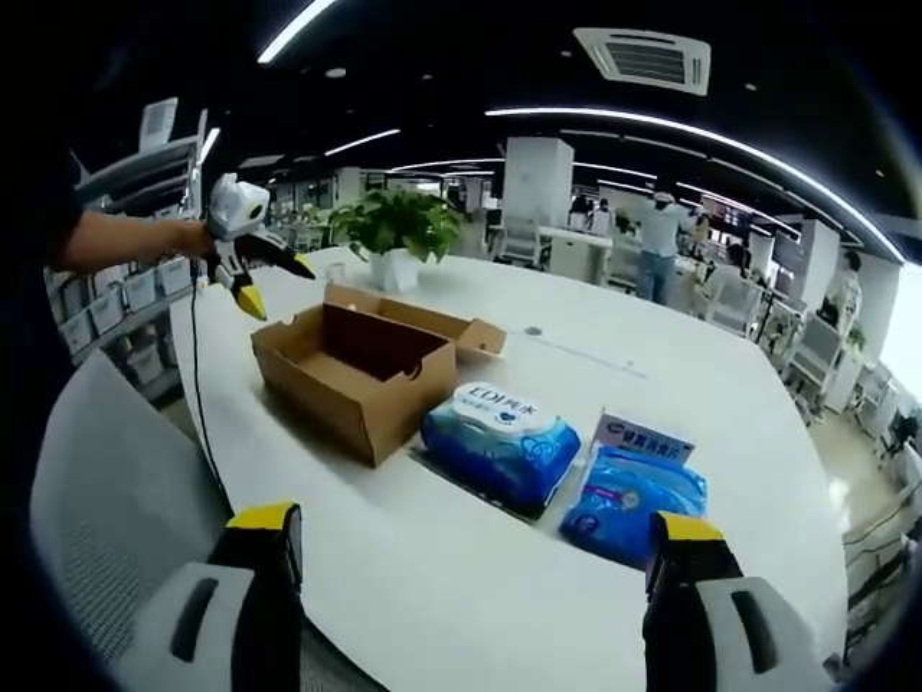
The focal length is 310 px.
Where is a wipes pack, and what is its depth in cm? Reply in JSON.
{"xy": [491, 440], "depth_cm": 26.9}
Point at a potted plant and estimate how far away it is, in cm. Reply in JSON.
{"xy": [401, 227], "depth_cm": 71.7}
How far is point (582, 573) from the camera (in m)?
0.207
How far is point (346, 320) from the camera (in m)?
0.461
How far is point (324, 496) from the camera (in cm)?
26.0
